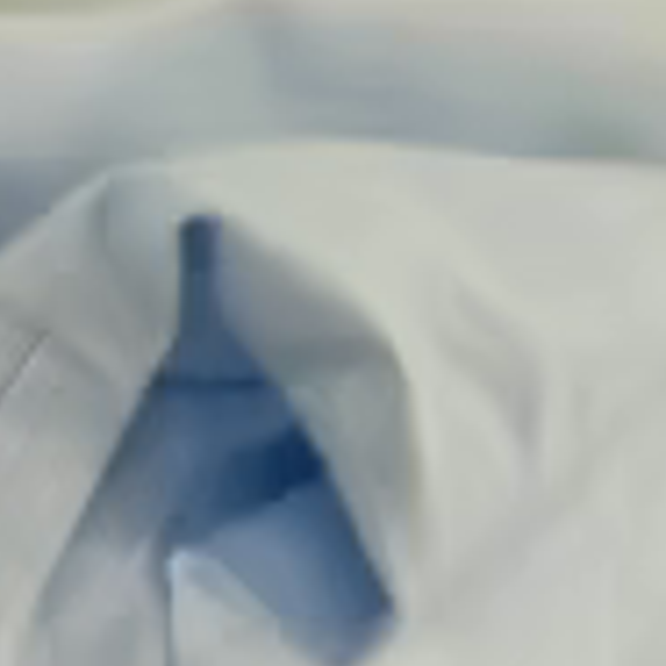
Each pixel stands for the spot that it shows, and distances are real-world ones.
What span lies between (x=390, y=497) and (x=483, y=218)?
0.160 feet

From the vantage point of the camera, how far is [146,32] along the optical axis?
0.774 feet

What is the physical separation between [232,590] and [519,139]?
0.090m

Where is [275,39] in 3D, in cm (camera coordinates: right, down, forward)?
(-0.8, -4.1, 25.0)

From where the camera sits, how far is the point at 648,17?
30.3 centimetres

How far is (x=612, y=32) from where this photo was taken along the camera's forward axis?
11.71 inches

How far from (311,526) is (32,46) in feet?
0.293

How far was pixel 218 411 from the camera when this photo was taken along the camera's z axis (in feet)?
0.841

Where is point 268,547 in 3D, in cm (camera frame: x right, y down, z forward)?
(-1.0, 3.3, 26.6)

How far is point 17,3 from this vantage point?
22.3 centimetres

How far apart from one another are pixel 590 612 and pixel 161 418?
0.371ft

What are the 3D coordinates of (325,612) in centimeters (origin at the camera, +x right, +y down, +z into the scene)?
(-0.1, 4.5, 27.7)

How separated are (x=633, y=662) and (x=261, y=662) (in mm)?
98

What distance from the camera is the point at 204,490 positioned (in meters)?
0.258

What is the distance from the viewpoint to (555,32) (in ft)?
0.946

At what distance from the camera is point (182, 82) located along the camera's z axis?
0.796ft

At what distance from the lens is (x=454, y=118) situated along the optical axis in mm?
280
